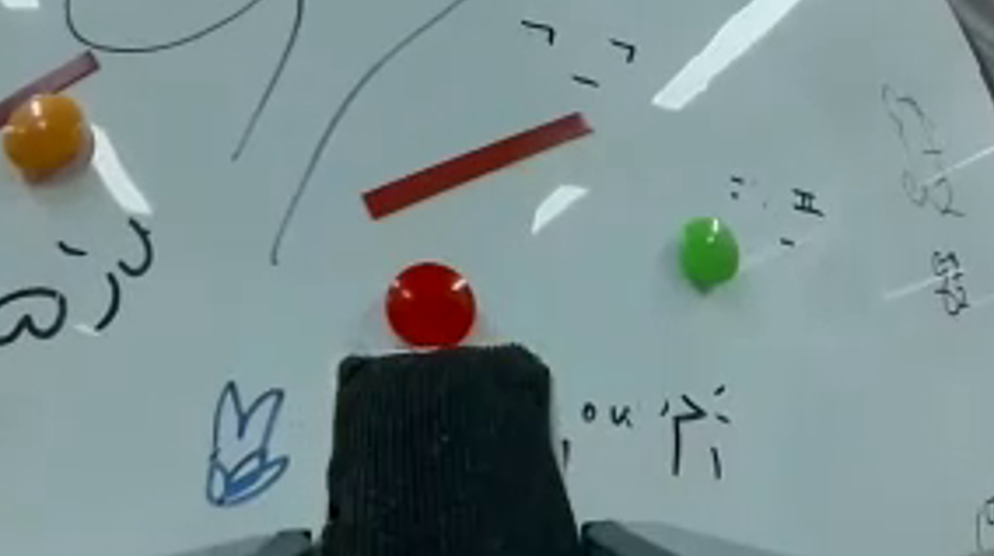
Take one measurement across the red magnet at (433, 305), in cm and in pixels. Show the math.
Actual span ~ 2.9 cm
Edge pixels: (386, 305), (474, 305)
Span in pixels = 474 - 386 = 88 px
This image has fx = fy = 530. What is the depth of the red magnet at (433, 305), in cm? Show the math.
Distance = focal length * actual span / span in pixels = 530 * 2.9 / 88 = 17.5 cm
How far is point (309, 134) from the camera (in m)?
0.186
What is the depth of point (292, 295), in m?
0.168
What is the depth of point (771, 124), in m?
0.256
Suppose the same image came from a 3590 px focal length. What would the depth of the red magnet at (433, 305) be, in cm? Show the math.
Distance = focal length * actual span / span in pixels = 3590 * 2.9 / 88 = 118.3 cm
